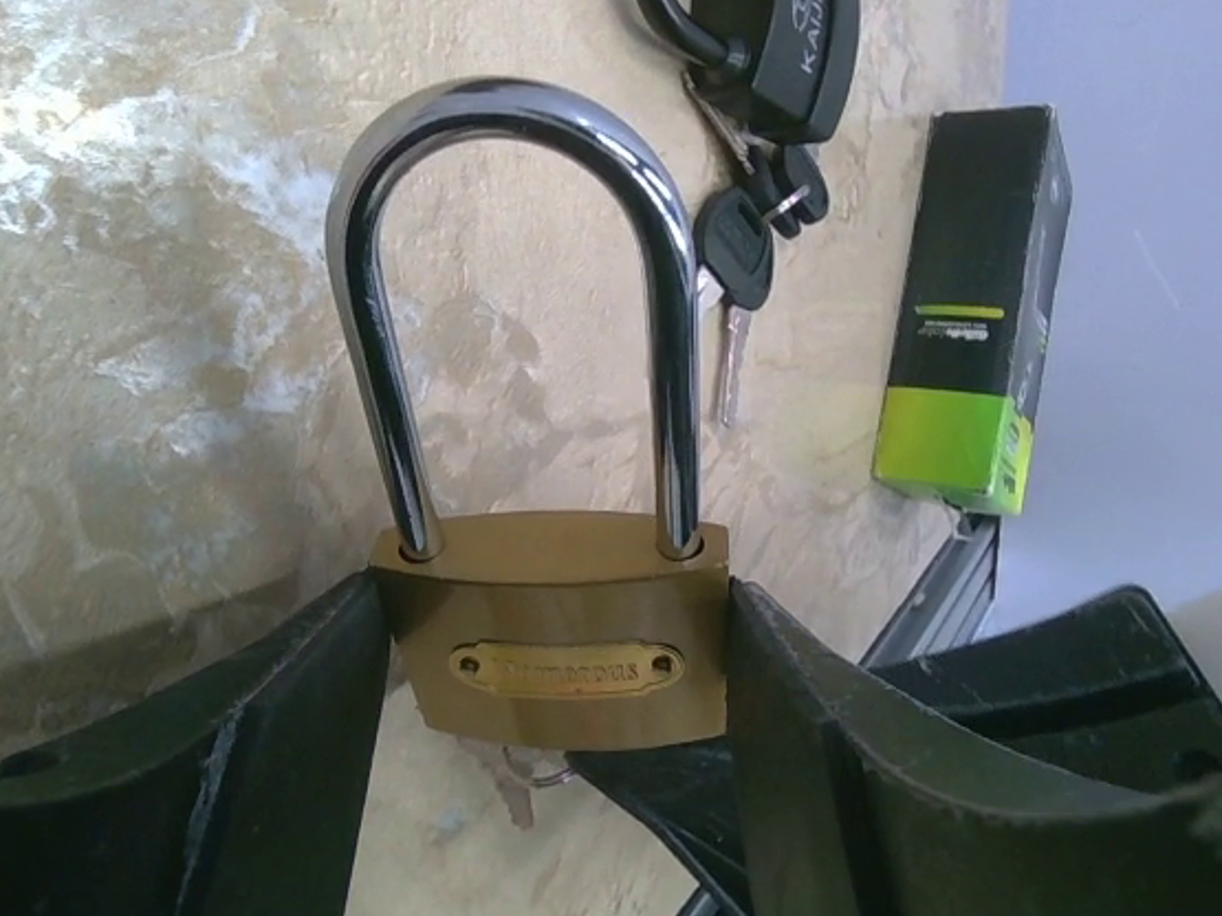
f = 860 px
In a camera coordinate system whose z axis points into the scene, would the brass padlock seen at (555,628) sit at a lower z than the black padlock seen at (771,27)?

yes

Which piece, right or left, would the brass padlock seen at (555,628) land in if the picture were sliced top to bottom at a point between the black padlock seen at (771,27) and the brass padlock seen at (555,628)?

left

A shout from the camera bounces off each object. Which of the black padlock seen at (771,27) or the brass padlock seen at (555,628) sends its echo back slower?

the black padlock

